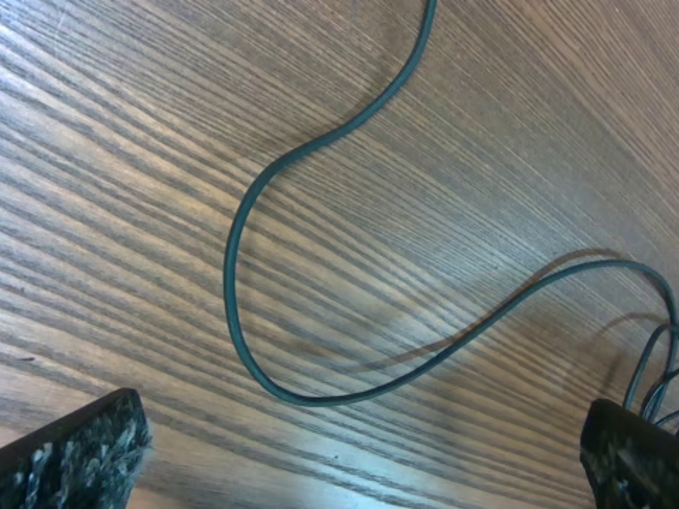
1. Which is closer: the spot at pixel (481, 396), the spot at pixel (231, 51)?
the spot at pixel (231, 51)
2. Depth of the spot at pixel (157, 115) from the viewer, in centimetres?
about 17 cm
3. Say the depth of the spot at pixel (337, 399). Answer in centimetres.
about 22 cm
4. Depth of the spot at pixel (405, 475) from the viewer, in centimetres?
about 25 cm
